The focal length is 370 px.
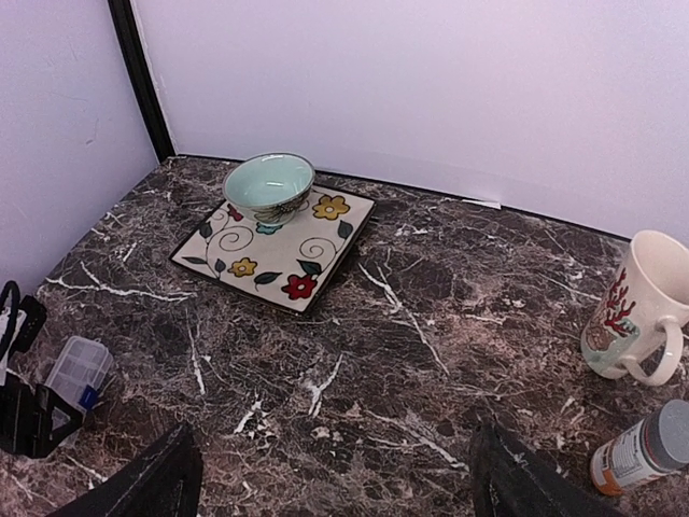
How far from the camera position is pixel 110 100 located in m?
0.556

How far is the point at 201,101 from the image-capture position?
0.602m

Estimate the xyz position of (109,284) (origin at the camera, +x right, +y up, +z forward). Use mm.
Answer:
(-311, -35, 443)

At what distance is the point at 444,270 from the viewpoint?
1.394ft

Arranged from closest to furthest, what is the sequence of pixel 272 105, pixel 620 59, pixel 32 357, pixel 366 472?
1. pixel 366 472
2. pixel 620 59
3. pixel 32 357
4. pixel 272 105

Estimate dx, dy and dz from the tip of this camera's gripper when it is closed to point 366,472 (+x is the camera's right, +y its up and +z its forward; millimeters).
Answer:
(26, -127, 182)

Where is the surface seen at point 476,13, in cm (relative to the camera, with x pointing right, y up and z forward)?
(17.2, 29.9, 35.7)

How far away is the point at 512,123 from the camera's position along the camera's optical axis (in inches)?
17.20

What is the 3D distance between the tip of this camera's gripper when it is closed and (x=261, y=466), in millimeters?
237

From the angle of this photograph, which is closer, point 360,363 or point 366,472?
point 366,472

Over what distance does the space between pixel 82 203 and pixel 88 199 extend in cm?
1.6

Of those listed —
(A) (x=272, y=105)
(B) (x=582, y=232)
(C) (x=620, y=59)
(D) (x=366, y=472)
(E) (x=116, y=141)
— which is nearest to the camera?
(D) (x=366, y=472)

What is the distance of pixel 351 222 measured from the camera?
1.545ft

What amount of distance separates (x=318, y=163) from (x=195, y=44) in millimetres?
302

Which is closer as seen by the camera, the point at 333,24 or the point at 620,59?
the point at 620,59

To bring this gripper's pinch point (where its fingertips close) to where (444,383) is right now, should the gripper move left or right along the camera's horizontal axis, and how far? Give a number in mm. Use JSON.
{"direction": "right", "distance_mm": 103}

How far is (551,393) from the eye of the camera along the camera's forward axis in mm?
304

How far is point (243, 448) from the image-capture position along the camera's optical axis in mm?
295

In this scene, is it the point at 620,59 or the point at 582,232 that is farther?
the point at 582,232

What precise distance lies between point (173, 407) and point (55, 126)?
49.5 cm

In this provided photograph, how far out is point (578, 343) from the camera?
1.109ft

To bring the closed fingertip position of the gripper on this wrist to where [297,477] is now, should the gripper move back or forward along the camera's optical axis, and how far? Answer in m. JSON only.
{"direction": "forward", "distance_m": 0.181}

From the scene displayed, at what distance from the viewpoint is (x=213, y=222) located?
19.31 inches

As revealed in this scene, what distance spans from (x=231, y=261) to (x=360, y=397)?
0.757 ft

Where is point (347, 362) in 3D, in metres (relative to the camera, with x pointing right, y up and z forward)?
(0.012, -0.100, 0.351)

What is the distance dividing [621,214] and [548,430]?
1.219 feet

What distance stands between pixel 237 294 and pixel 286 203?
12.1 centimetres
